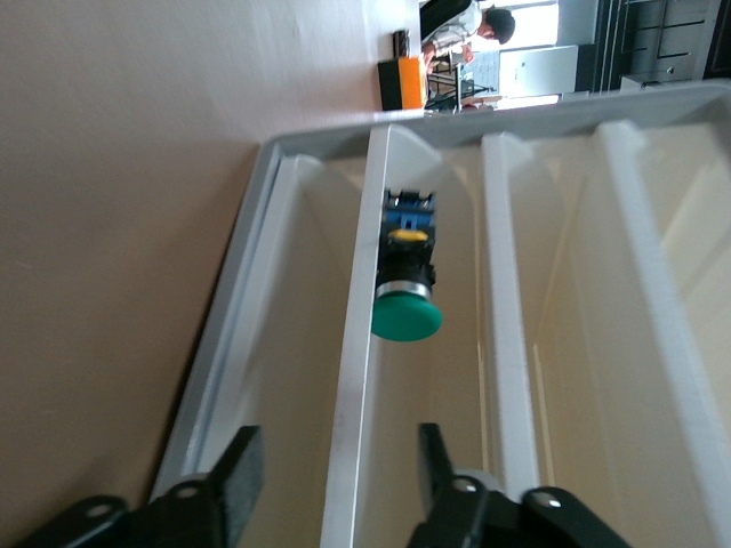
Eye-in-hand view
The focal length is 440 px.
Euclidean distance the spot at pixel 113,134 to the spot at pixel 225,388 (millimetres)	121
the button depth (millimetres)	205
